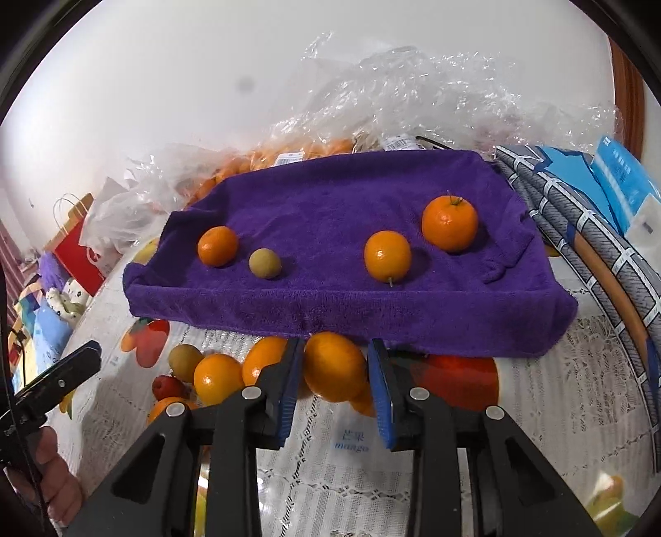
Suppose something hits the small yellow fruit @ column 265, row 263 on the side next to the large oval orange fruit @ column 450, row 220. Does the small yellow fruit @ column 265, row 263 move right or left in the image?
left

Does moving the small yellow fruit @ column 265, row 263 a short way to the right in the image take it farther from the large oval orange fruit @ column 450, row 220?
no

